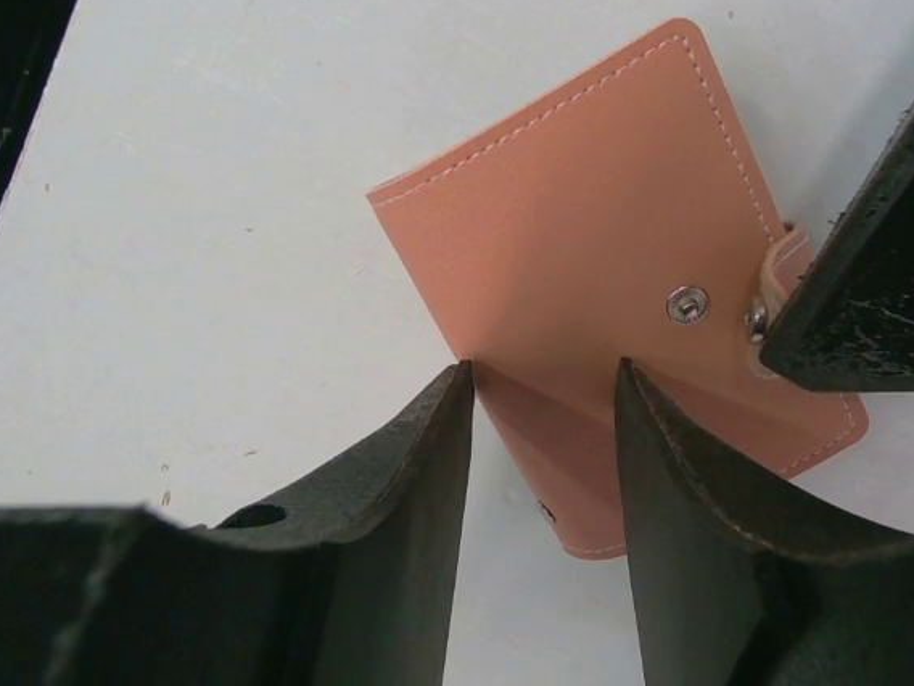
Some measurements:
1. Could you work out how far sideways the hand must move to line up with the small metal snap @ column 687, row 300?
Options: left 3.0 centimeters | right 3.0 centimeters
right 3.0 centimeters
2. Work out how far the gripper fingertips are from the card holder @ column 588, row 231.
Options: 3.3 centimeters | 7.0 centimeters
3.3 centimeters
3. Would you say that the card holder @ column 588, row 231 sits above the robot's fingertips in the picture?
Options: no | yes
yes
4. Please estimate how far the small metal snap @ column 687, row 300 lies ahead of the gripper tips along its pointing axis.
1.0 centimeters.
